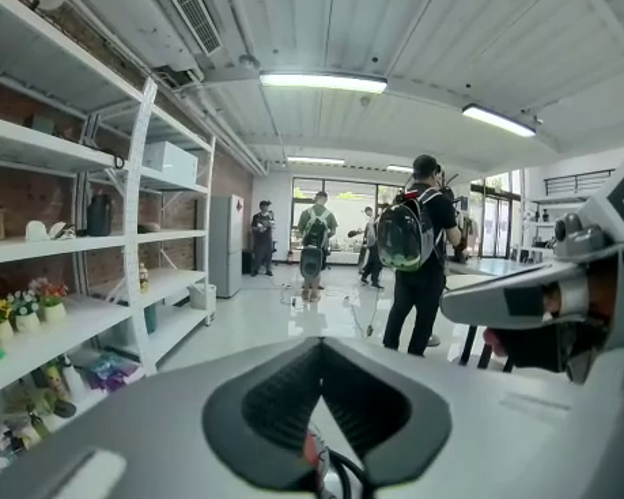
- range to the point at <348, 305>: 264.7 centimeters.
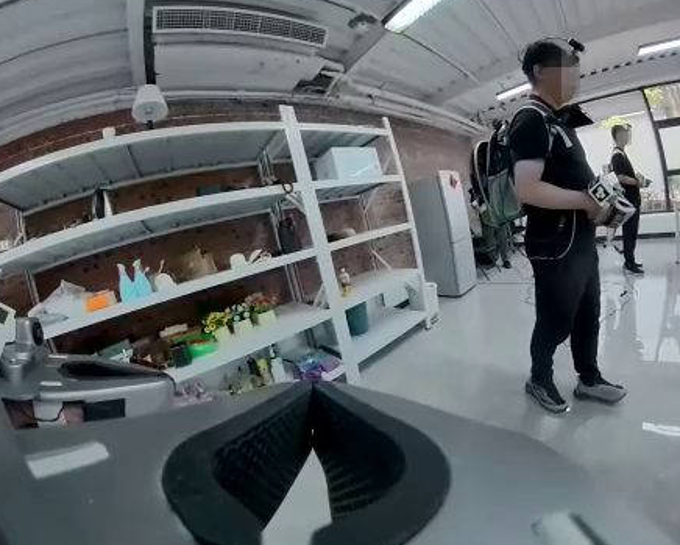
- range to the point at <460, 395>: 112.7 centimeters.
